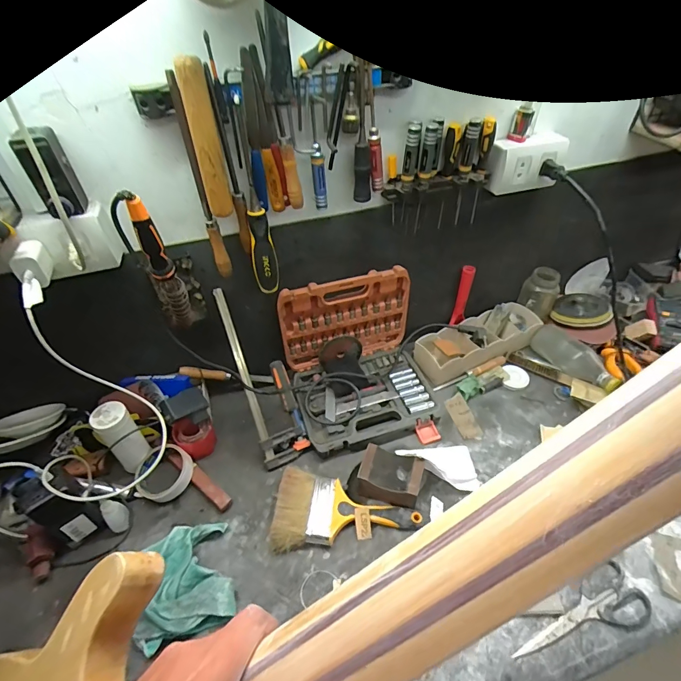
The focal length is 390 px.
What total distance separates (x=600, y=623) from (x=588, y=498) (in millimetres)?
529

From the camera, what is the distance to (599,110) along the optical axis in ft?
2.13

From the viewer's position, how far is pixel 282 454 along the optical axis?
2.224 ft

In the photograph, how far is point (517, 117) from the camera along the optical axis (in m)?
0.62

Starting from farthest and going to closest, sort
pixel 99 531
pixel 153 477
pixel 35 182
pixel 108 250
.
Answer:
1. pixel 153 477
2. pixel 99 531
3. pixel 108 250
4. pixel 35 182

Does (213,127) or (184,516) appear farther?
(184,516)

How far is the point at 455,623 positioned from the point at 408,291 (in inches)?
24.66

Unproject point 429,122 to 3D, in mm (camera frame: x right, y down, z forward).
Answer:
(126, -306, 549)

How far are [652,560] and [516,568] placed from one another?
0.59 m

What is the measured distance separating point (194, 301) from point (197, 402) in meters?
0.17

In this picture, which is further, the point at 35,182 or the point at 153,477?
the point at 153,477

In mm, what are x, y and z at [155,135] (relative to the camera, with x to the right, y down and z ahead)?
(-223, -247, 472)

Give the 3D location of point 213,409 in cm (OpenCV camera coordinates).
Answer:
(-25.3, 13.7, 77.6)

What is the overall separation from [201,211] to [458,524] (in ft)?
1.71

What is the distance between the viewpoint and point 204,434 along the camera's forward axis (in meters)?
0.66

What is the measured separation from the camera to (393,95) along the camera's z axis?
1.733ft

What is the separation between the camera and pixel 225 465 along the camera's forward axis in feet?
2.27

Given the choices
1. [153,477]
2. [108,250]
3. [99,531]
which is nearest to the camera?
[108,250]

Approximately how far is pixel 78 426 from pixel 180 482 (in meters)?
0.20

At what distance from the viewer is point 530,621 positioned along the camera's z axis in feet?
1.66

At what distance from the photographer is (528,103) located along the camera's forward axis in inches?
23.37

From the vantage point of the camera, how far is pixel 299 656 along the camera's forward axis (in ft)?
0.64
